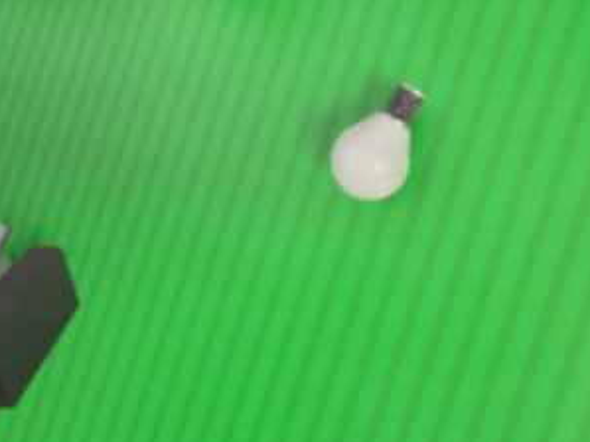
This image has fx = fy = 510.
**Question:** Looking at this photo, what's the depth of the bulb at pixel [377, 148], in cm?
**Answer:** Approximately 15cm

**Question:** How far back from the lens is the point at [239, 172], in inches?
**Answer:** Approximately 8in

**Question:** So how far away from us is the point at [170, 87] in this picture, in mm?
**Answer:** Approximately 213mm

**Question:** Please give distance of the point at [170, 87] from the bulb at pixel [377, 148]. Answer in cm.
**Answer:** Approximately 10cm

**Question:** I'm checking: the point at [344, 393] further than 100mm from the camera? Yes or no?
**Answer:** Yes

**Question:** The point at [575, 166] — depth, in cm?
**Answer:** Approximately 15cm

